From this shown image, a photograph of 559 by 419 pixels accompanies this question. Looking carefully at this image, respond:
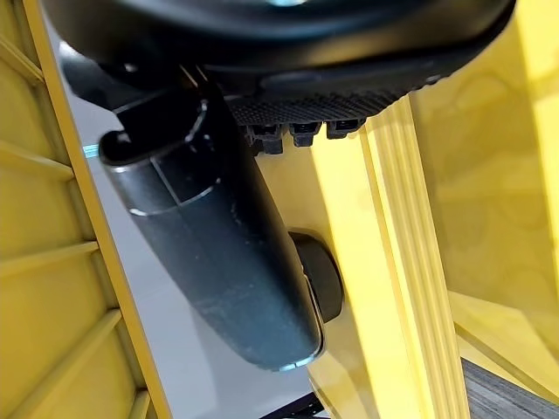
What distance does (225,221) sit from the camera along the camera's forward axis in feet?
0.20

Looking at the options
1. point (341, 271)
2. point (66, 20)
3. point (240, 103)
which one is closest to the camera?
point (66, 20)

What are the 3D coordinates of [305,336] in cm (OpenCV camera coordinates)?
(0.9, 4.0, 8.9)

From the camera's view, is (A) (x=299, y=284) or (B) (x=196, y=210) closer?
(B) (x=196, y=210)

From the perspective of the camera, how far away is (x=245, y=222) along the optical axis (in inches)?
2.48

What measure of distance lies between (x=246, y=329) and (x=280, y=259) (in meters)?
0.03

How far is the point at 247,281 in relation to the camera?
7.0 centimetres

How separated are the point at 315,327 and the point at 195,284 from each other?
4.8 centimetres

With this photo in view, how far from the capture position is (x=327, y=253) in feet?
1.22

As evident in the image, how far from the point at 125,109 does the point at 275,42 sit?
0.03 metres

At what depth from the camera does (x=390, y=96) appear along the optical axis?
0.07m

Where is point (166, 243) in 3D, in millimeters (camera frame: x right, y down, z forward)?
(-27, 6, 63)

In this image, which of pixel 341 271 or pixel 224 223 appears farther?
pixel 341 271

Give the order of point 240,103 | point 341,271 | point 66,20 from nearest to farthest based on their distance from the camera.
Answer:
point 66,20 < point 240,103 < point 341,271

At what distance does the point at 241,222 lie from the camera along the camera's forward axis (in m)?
0.06

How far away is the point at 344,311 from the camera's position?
0.37 m

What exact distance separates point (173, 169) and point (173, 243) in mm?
19

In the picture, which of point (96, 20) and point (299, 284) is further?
point (299, 284)

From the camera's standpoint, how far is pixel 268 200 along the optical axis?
7.2cm

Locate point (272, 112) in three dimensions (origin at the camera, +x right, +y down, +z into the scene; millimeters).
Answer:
(-2, -30, 74)

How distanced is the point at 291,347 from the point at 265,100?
7.7cm

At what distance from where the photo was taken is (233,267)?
0.07 metres

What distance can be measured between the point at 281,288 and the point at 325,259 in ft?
0.99
